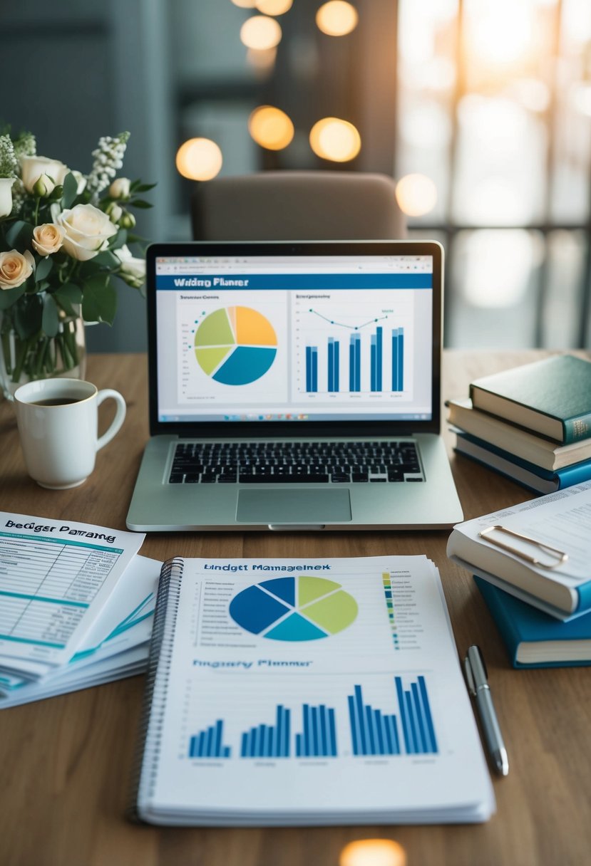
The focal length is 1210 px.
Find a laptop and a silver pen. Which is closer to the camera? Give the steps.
Laptop: pixel (293, 389), depth: about 118.2 cm
Silver pen: pixel (486, 708), depth: about 84.2 cm
Depths: 84.2 < 118.2
Answer: silver pen
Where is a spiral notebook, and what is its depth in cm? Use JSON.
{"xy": [306, 698], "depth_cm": 83.8}
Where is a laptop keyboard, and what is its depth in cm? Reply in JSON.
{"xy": [296, 463], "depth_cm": 114.2}
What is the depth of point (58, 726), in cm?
84.6
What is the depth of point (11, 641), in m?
0.889
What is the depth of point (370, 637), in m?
0.893
